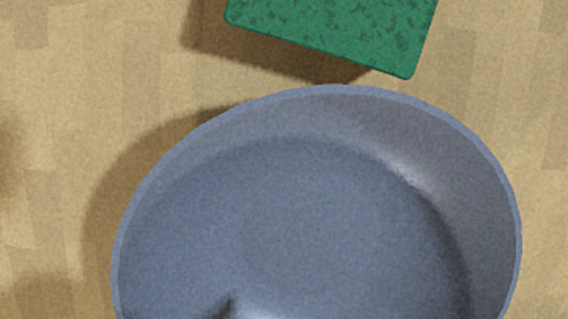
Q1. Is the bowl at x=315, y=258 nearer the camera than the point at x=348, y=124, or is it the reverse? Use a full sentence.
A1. In the depth comparison of the bowl at x=315, y=258 and the point at x=348, y=124, the closer one is the point at x=348, y=124.

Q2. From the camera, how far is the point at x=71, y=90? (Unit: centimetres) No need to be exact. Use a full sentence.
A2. Along the camera's viewing axis, the point at x=71, y=90 is 20 centimetres out.

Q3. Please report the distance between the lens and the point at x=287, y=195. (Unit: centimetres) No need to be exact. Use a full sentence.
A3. Seen from the camera, the point at x=287, y=195 lies at a depth of 22 centimetres.

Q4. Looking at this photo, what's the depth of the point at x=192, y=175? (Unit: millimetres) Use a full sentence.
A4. The range from the camera to the point at x=192, y=175 is 191 millimetres.

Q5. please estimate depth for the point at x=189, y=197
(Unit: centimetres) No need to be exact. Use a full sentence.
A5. The point at x=189, y=197 lies at roughly 20 centimetres from the camera.

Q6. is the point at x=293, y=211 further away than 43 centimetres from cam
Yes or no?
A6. No.

